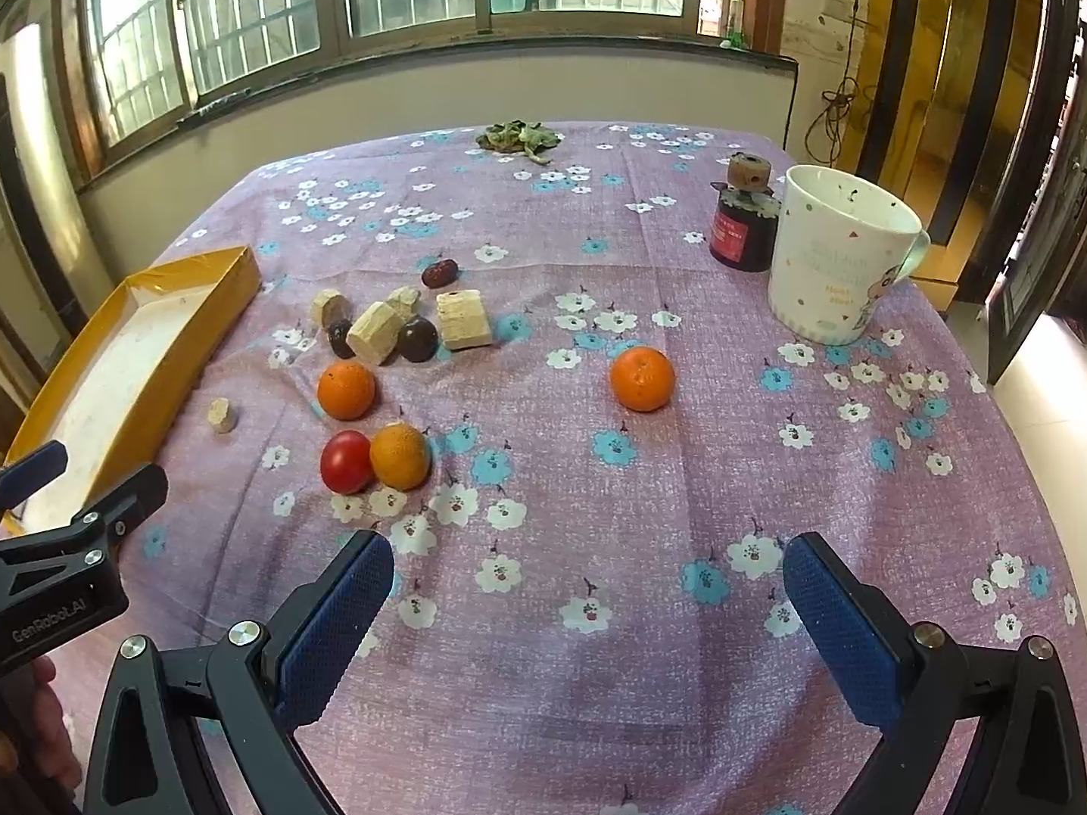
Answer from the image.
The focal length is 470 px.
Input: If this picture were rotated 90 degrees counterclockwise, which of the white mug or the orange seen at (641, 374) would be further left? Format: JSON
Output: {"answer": "the white mug"}
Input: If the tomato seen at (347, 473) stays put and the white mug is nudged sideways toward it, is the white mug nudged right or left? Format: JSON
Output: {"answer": "left"}
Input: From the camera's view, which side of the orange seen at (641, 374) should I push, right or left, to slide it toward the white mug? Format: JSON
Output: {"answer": "left"}
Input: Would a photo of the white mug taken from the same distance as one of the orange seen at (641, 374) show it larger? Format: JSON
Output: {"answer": "yes"}
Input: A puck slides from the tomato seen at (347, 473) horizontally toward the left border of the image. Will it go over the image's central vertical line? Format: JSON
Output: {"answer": "no"}
